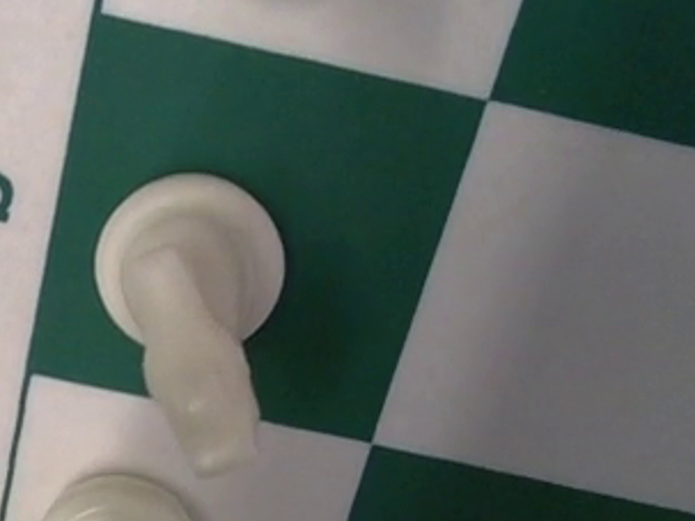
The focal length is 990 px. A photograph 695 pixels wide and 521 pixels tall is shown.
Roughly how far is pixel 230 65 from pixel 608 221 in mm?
39

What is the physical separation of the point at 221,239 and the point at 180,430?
2.2cm

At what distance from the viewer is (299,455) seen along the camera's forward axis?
0.350ft

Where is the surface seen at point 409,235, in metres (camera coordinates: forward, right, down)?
(0.100, 0.005, -0.002)

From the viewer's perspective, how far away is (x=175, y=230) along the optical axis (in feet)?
0.296

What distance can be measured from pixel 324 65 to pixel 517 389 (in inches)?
1.54

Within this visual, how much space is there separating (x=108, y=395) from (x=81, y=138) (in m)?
0.027

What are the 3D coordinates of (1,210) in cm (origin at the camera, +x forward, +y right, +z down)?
(9.3, -3.4, -0.5)

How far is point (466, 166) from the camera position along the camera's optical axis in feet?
0.325

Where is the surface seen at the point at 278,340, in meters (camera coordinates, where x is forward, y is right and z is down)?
(0.102, -0.007, 0.008)

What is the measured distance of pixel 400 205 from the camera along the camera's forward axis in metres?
0.099

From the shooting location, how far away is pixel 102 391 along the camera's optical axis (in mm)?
101

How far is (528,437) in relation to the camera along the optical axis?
0.110 metres

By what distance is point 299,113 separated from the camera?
0.095 m

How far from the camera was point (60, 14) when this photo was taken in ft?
0.291

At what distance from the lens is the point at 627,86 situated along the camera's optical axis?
99 millimetres

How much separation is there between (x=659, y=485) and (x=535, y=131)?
0.042 m

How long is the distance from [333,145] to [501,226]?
0.018m
